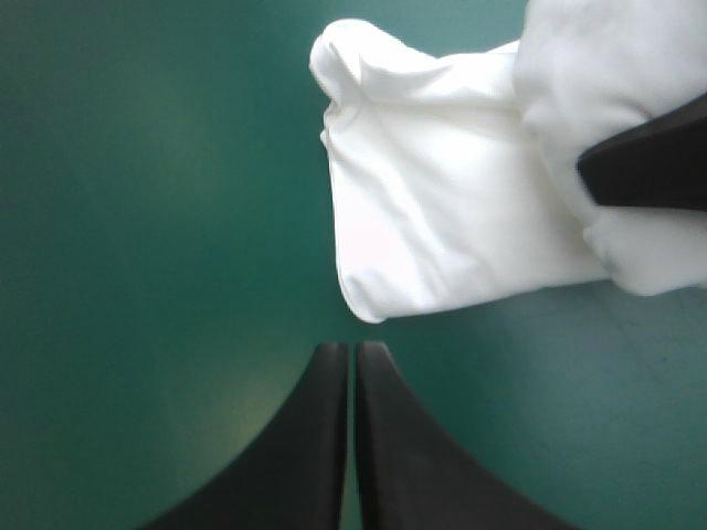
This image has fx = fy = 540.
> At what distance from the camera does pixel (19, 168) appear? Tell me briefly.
Its depth is about 41.4 cm.
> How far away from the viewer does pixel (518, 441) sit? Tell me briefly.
The depth is 31.8 cm.
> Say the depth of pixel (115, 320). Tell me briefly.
About 38.3 cm from the camera.
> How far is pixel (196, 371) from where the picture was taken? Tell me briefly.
Maybe 36.6 cm.
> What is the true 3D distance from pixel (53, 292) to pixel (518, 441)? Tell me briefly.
33.0 cm
